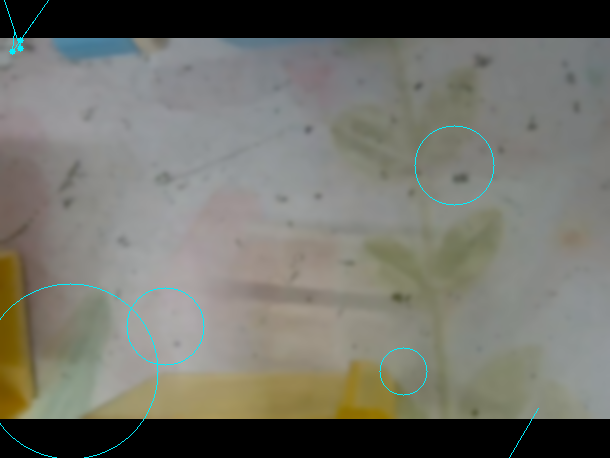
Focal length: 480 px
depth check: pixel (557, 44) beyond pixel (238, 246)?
no
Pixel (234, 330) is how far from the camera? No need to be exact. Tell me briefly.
I'd estimate 15 centimeters.
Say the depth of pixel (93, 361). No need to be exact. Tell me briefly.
Estimated at 16 centimeters.
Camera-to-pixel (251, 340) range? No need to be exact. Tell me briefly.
Around 15 centimeters.
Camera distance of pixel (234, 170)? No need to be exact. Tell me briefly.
14 centimeters.
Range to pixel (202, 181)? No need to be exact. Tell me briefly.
Approximately 14 centimeters.
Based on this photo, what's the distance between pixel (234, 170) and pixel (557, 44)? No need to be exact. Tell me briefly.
My estimate is 9 centimeters.
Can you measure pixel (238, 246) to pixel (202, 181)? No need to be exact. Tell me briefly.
Close to 2 centimeters.
